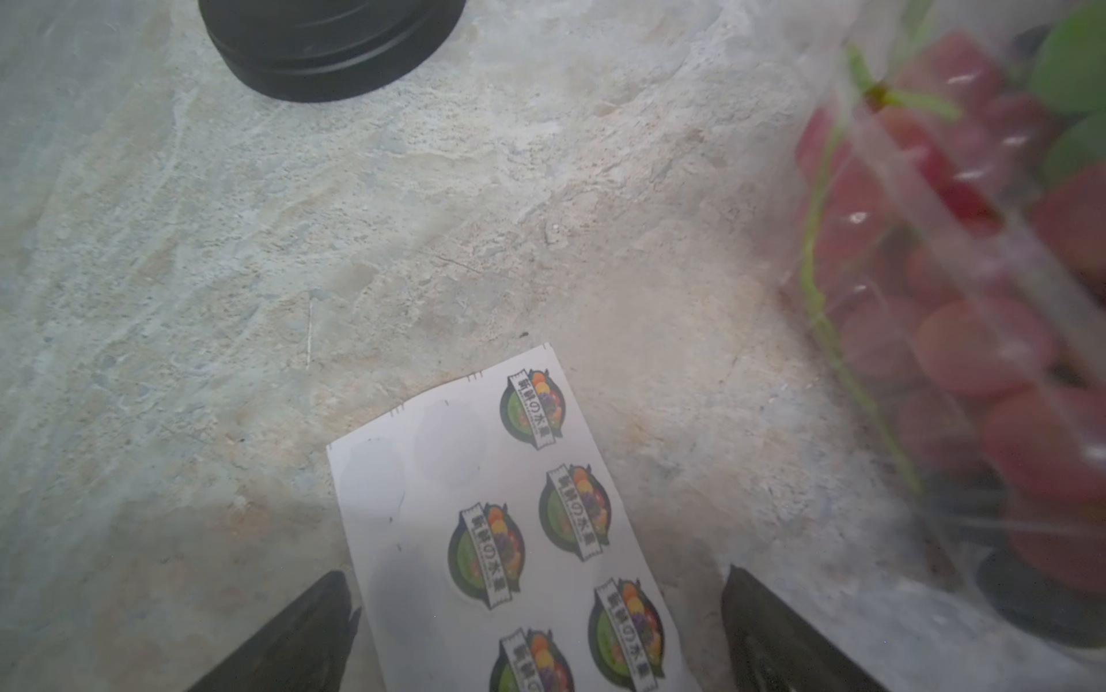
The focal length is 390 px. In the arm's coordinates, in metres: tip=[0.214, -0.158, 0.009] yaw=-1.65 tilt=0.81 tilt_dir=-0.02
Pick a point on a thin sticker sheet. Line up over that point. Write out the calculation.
Thin sticker sheet: pixel (478, 480)
Spot straight below the gripper: (538, 578)
Offset right in the picture ~ -0.017 m
Offset up in the picture ~ 0.024 m
Picture right, in the arm's axes = (cos(yaw), sin(yaw)) = (cos(-1.65), sin(-1.65)) = (-0.079, -0.997)
Picture up, in the arm's axes = (-sin(yaw), cos(yaw)) = (0.997, -0.079)
Move = offset right * picture right + offset up * picture up = -0.017 * (-0.079, -0.997) + 0.024 * (0.997, -0.079) = (0.025, 0.015) m
Goal = tip + move = (0.214, -0.158) + (0.025, 0.015) = (0.239, -0.143) m
Length of the move = sqrt(0.025**2 + 0.015**2) = 0.029 m
Lined up before moving (within 0.02 m)? 0.029 >= 0.02, so no
